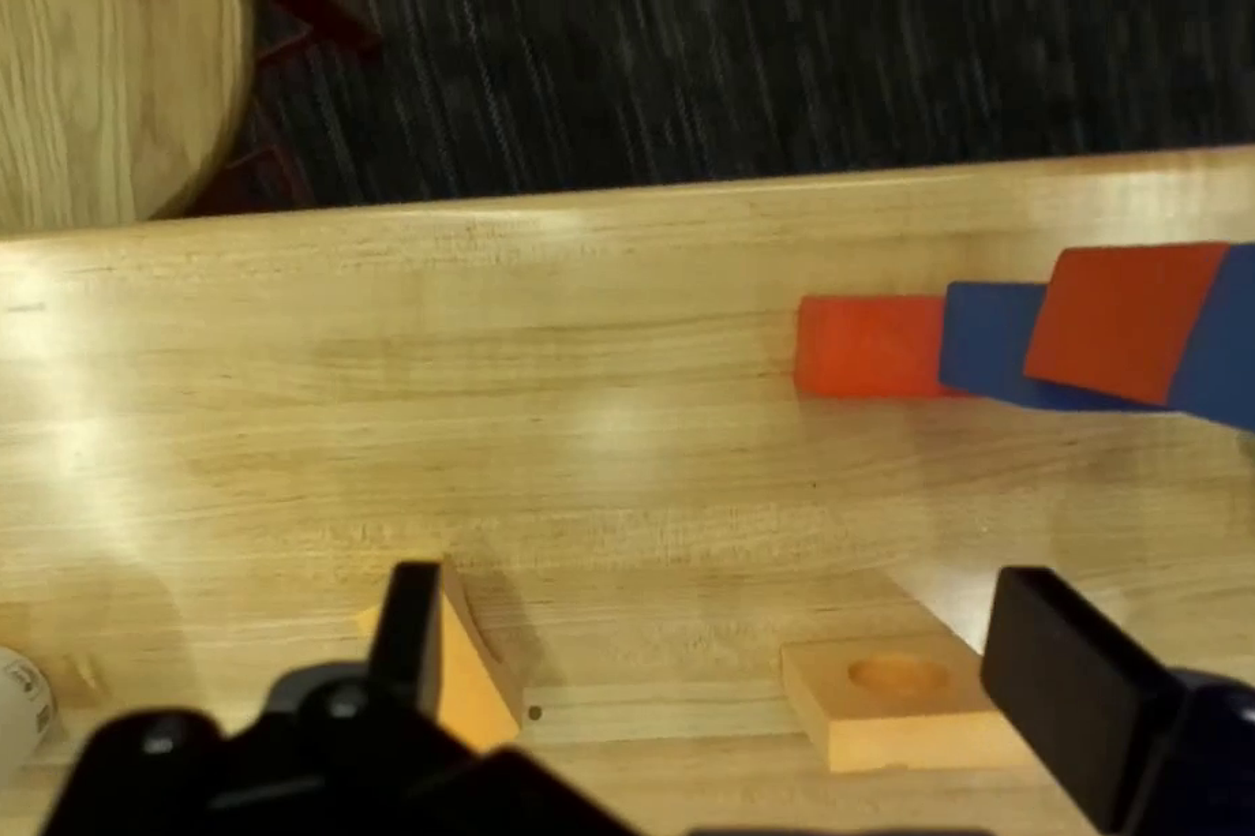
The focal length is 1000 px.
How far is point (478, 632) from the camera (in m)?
0.423
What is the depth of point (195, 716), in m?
0.109
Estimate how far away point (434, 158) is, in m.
1.366
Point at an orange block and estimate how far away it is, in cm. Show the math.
Location: (1128, 291)
Edges: (1097, 390), (1145, 247)
Span in pixels = √((1145 - 1097)² + (390 - 247)²) = 151 px
Physical span ≈ 3.6 cm
Depth = focal length × physical span / span in pixels = 1000 × 3.6 / 151 = 23.8 cm
